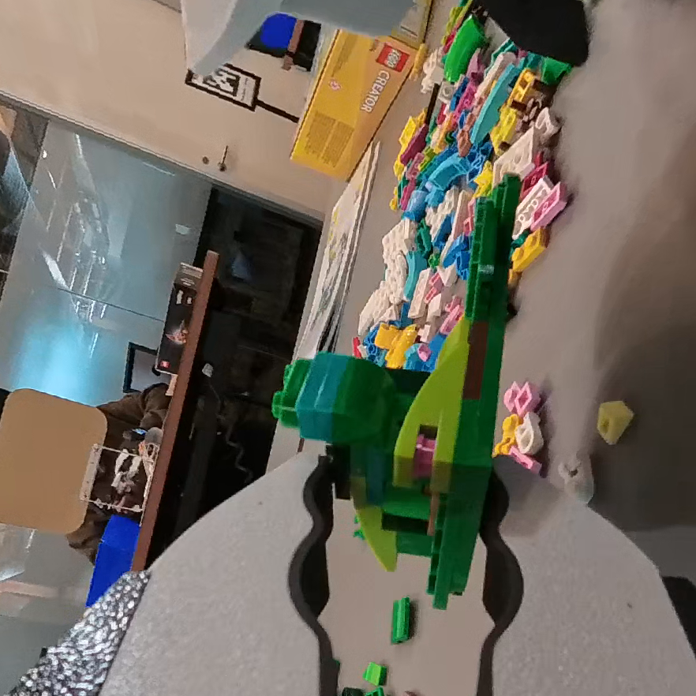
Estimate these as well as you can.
In terms of depth, which comes first from the camera: the spot at (212, 495) or the spot at (106, 652)?

the spot at (106, 652)

how far behind the spot at (646, 99), depth-wise, is the spot at (340, 110)?

about 41.1 cm

From the camera's point of view, is the spot at (190, 540) more than 7 cm away?

yes

Is the spot at (610, 346) farther from the camera than the spot at (348, 206), or is it the other way around?

the spot at (348, 206)

Quick check: how far is the spot at (610, 346) from the spot at (106, 652)?

about 14.8 cm

